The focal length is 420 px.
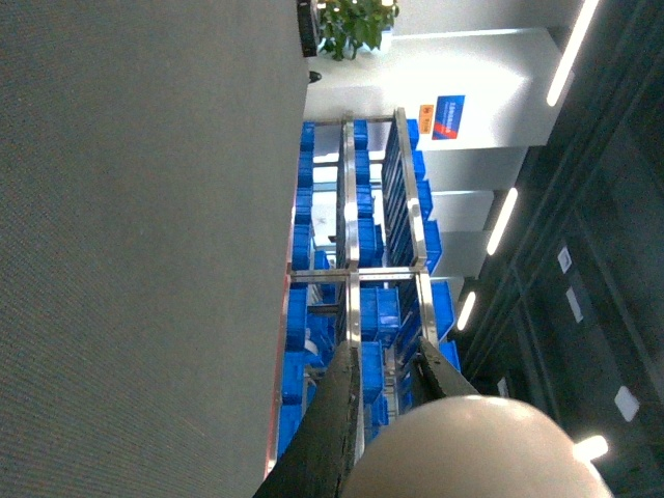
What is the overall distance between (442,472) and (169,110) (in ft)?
1.181

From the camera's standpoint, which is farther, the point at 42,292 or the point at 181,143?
the point at 181,143

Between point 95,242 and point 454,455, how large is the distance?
24.8 cm

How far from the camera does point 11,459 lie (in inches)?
7.40

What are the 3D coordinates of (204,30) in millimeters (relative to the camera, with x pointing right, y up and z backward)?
(-144, 234, -430)

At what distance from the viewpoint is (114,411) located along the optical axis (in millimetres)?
266

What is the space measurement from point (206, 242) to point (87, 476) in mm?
243

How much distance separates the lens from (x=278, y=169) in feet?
2.708

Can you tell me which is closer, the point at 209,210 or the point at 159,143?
the point at 159,143

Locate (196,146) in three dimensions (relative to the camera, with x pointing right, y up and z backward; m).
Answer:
(-0.145, 0.107, -0.408)

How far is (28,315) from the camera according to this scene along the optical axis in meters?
0.196

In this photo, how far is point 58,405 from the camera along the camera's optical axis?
0.217 metres

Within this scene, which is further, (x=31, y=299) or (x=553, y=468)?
(x=31, y=299)

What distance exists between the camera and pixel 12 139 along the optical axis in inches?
7.29

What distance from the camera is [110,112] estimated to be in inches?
10.24

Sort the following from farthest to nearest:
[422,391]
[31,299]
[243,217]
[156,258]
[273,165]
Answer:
[273,165] > [243,217] > [156,258] > [31,299] > [422,391]

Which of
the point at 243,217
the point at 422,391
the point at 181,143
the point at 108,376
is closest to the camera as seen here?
the point at 422,391

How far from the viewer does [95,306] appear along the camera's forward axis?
24.7 centimetres

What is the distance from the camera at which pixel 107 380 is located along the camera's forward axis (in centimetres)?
25.8

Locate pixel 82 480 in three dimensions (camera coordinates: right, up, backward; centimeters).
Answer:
(-15.0, -13.1, -23.5)

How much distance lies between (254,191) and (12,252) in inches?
18.49

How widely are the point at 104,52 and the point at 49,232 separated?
4.84 inches
